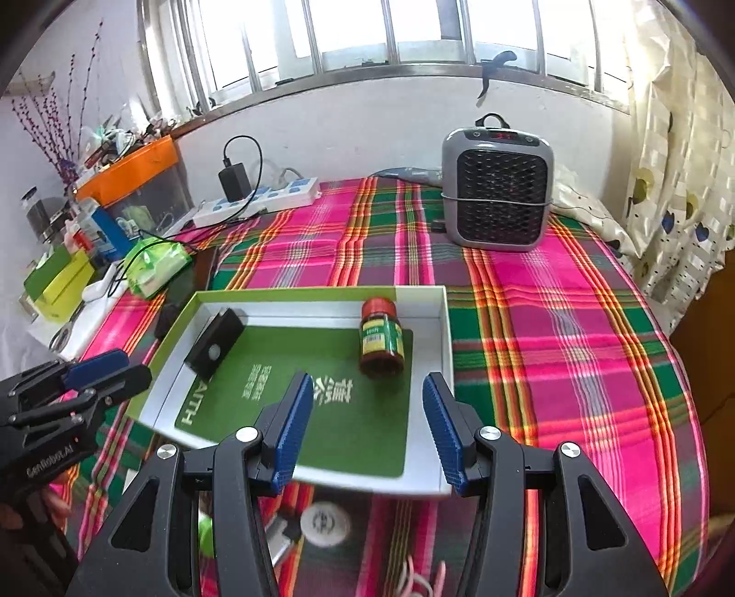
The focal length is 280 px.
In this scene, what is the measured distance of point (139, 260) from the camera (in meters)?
0.317

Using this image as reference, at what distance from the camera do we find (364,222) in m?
0.363

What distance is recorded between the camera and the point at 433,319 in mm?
225

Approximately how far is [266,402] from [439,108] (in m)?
0.504

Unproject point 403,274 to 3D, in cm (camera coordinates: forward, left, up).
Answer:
(27.4, -3.7, 3.2)

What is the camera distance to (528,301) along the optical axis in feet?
0.737

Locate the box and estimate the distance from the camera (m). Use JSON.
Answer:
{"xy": [299, 294], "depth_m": 0.229}

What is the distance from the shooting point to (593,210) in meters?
0.313

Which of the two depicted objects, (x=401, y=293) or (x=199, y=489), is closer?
(x=199, y=489)

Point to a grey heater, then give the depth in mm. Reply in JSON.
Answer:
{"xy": [499, 188], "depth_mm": 230}

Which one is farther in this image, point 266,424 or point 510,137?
point 510,137

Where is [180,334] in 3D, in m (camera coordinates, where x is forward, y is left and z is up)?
(0.226, 0.175, -0.025)

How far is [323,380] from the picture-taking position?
0.199 meters

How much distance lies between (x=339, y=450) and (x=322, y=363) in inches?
2.74

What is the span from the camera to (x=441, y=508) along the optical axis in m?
0.127

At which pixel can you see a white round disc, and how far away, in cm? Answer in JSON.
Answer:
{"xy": [324, 521], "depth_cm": 11.7}

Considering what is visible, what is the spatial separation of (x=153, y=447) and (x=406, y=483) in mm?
205

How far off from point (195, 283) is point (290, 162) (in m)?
0.335

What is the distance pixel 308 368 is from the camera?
0.685 feet

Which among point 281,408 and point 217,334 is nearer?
point 281,408
